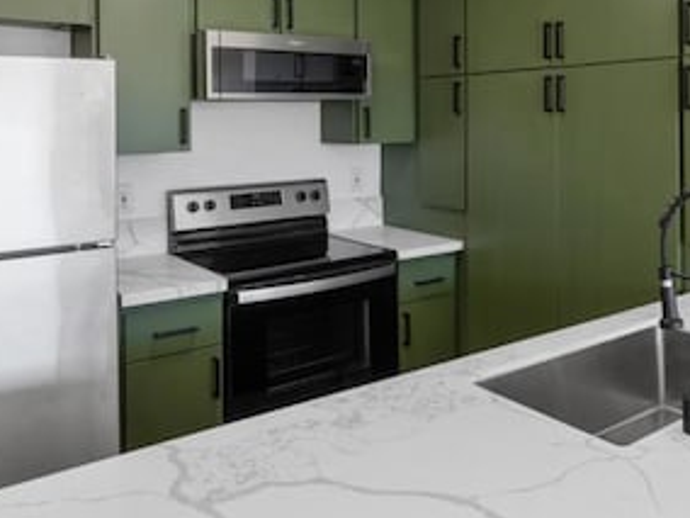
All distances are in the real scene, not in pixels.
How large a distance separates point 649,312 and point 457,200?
134 centimetres

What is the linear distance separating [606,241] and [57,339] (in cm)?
172

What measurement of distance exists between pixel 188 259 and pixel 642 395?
1799 mm

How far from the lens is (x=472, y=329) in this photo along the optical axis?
3203 mm

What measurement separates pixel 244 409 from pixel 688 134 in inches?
67.1

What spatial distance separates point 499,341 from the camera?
10.1 ft

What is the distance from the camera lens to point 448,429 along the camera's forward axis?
1.29 meters

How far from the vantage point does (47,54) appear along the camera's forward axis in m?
2.75

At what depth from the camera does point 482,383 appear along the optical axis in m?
1.55

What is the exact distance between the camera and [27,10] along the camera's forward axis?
8.03ft

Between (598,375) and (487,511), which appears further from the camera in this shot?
(598,375)

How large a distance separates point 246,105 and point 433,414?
7.09 ft

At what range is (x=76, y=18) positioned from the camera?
8.32 feet

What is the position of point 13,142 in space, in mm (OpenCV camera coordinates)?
(-856, -312, 2011)

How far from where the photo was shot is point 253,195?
10.6 feet

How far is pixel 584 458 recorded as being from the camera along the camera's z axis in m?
1.15

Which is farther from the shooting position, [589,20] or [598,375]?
[589,20]

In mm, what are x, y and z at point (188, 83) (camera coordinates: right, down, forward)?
(-575, -656, 2779)

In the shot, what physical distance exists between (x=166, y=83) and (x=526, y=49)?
134cm

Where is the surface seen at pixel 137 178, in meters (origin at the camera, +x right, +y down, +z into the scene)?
(-0.81, -0.33, 3.01)

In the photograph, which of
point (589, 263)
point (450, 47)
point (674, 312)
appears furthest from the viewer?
point (450, 47)

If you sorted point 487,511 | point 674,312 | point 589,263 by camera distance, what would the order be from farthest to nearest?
point 589,263 → point 674,312 → point 487,511

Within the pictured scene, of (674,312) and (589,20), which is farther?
(589,20)
